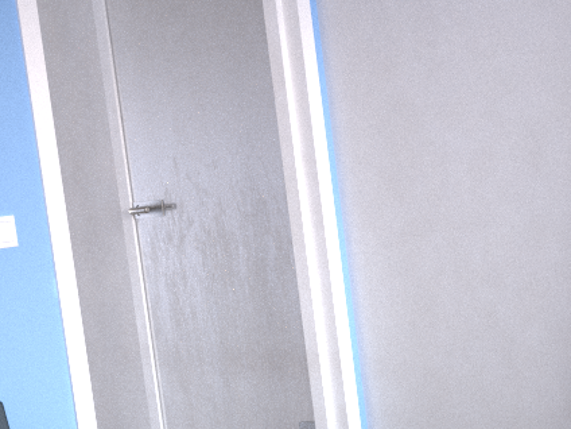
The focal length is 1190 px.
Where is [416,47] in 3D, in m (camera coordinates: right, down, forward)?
(0.39, -0.50, 3.59)

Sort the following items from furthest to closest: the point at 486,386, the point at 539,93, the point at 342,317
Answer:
the point at 342,317, the point at 486,386, the point at 539,93

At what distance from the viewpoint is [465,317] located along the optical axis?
3553 millimetres

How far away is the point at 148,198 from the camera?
4.42 metres

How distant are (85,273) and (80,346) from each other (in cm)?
190

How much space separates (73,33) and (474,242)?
7.16 feet

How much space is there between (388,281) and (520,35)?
912 millimetres

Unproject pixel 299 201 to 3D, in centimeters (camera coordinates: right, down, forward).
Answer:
(5, -4, 387)

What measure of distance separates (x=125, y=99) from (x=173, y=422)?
47.5 inches

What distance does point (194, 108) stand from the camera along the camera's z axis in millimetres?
4192

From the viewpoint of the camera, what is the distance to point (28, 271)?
315 centimetres

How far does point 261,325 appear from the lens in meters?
4.08

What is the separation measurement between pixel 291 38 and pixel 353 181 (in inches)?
19.5

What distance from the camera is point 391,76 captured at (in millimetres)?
3676

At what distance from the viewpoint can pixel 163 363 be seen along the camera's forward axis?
4466 millimetres

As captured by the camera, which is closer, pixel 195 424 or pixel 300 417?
pixel 300 417

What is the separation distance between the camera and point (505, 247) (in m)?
3.41

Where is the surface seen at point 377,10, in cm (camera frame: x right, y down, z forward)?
(29, -62, 369)

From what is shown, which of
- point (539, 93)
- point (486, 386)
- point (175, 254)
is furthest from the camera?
point (175, 254)

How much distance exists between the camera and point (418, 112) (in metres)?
3.61

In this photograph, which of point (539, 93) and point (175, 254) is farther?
point (175, 254)

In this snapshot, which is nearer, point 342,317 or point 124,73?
point 342,317

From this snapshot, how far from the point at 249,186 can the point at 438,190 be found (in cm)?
74
